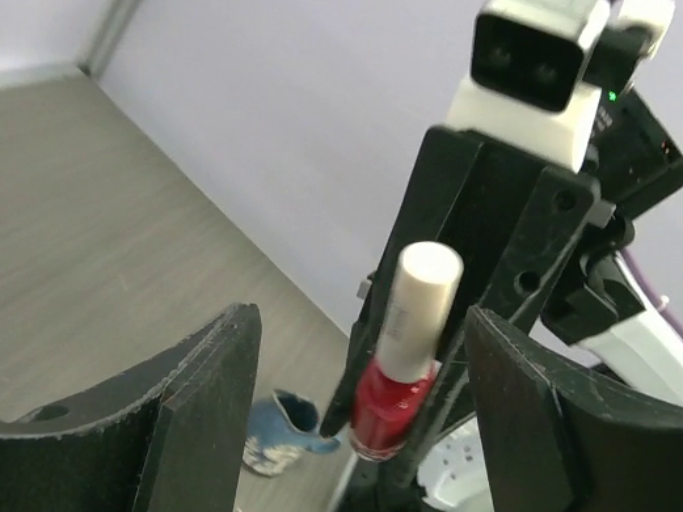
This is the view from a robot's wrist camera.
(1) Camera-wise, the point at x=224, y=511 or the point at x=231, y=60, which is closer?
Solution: the point at x=224, y=511
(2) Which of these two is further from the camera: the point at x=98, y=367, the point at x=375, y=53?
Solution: the point at x=375, y=53
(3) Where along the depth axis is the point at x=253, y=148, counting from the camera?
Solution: about 33.3 inches
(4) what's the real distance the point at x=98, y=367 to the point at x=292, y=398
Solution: about 8.7 inches
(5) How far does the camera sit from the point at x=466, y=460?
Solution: about 22.3 inches
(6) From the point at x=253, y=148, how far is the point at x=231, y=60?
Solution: about 5.4 inches
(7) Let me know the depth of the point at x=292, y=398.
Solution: about 24.7 inches
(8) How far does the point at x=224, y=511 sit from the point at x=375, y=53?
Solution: about 27.3 inches
